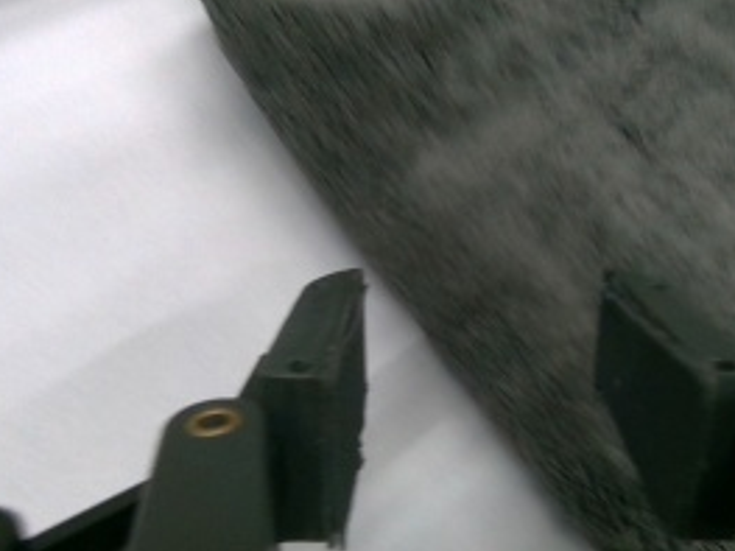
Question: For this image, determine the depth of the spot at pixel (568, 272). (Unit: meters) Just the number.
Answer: 0.123

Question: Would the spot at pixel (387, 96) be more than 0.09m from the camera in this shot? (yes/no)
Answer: Yes

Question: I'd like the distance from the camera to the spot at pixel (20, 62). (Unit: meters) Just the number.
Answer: 0.174

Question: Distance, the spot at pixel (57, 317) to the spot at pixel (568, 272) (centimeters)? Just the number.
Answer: 11.3

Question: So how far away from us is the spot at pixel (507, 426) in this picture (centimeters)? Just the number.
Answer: 11.1

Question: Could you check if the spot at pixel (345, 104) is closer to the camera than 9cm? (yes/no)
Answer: No

